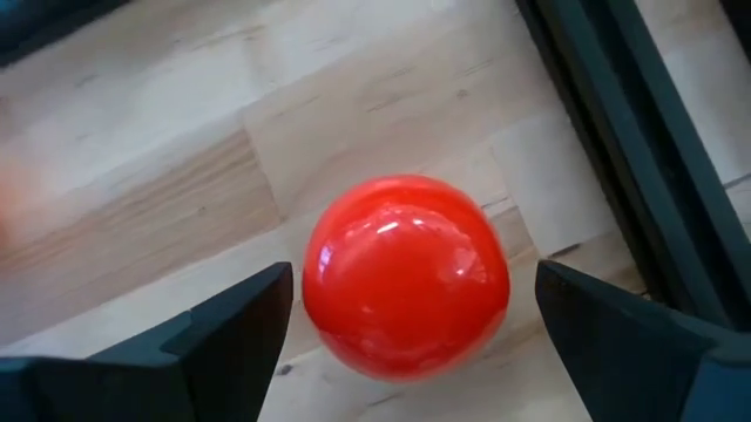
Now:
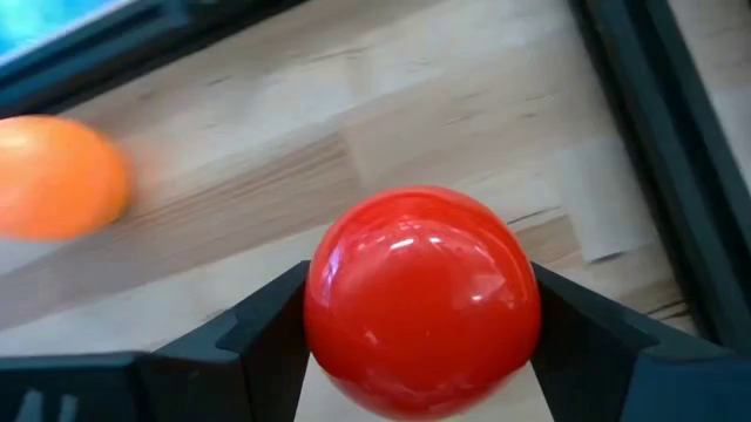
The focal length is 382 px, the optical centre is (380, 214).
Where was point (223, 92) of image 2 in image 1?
[95, 91]
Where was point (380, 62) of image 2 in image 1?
[284, 42]
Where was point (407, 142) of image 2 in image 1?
[325, 136]
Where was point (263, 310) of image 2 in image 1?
on the gripper
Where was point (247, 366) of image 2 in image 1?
on the gripper
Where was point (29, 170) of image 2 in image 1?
out of view
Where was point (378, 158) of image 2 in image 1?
[293, 159]
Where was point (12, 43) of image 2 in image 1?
out of view
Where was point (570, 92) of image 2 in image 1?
[507, 62]
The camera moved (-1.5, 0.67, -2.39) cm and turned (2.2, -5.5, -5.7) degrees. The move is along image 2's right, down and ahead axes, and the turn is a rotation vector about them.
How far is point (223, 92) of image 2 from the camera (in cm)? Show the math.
Same point in image 1: (95, 91)
Lens distortion: small
Corrected for the turn = (95, 91) rotated by (-2.2, 5.5, 5.7) degrees = (163, 90)
Shift in x = 163 - 223 = -60 px
Pixels from centre = 163 - 380 = -217 px
Depth = (focal length * move right - pixels from centre * move ahead) / shift = (382 * (-1.5) - (-217) * (-2.39)) / (-60) = (-573 - 518.63) / (-60) = -1091.63 / (-60) = 18.2 cm
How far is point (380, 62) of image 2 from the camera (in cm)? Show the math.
Same point in image 1: (284, 42)
Lens distortion: small
Corrected for the turn = (284, 42) rotated by (-2.2, 5.5, 5.7) degrees = (339, 56)
Shift in x = 339 - 380 = -41 px
Pixels from centre = 339 - 380 = -41 px
Depth = (focal length * move right - pixels from centre * move ahead) / shift = (382 * (-1.5) - (-41) * (-2.39)) / (-41) = (-573 - 97.99) / (-41) = -670.99 / (-41) = 16.4 cm
